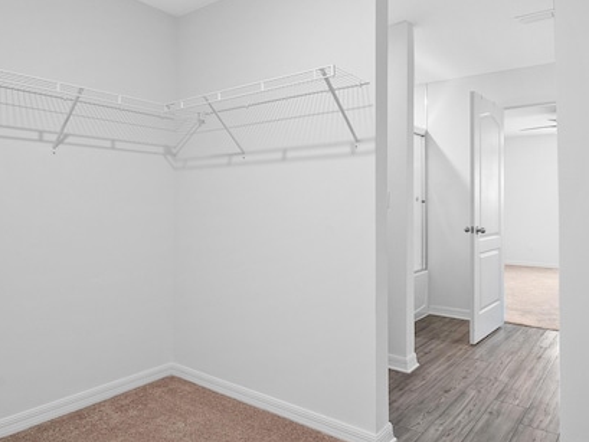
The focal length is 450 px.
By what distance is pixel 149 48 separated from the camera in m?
2.95

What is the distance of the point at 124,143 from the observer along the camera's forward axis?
111 inches

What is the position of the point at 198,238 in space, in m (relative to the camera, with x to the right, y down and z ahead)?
(-0.63, 0.11, 2.97)

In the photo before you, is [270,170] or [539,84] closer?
[270,170]

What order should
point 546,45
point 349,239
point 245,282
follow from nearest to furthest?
point 349,239 → point 245,282 → point 546,45

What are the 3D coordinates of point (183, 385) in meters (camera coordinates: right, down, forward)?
(-0.70, 1.05, 2.96)

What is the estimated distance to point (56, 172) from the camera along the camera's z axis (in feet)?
8.25

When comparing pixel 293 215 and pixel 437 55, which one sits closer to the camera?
pixel 293 215

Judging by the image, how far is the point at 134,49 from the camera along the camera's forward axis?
286cm

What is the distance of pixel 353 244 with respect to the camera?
2224 millimetres

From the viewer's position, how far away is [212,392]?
9.33 feet

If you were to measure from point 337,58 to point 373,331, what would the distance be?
1.37 m

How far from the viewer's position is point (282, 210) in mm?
2505

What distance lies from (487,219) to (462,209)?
558 mm

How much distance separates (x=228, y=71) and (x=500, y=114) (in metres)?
2.88

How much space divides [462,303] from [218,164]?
10.4ft

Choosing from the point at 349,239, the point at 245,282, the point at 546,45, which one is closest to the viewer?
the point at 349,239

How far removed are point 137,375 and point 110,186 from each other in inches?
47.3

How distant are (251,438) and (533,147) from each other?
778cm

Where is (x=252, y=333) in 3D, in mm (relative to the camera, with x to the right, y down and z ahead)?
(-240, 654, 2674)

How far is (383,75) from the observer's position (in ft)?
7.04

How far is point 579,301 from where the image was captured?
1.61m

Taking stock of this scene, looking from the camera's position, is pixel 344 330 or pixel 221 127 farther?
pixel 221 127
